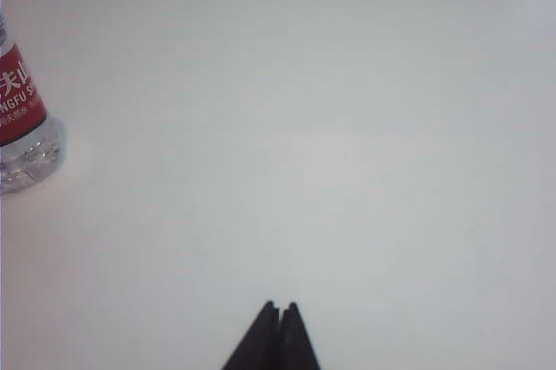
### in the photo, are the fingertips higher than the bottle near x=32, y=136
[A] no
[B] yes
A

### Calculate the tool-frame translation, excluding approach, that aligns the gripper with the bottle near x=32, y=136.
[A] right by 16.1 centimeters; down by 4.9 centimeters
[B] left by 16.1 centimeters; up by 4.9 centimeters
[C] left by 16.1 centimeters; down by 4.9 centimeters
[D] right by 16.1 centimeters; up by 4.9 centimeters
C

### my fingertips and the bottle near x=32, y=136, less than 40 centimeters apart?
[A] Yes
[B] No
A

